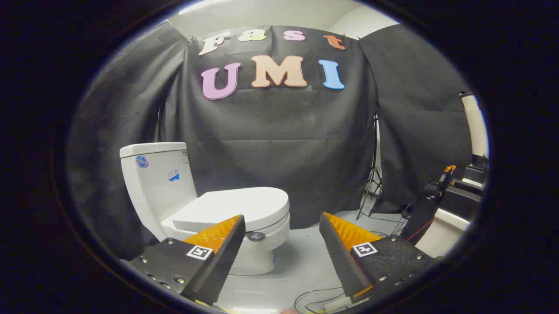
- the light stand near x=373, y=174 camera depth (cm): 98.2
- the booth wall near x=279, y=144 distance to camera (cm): 85.9
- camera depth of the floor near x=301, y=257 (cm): 66.0
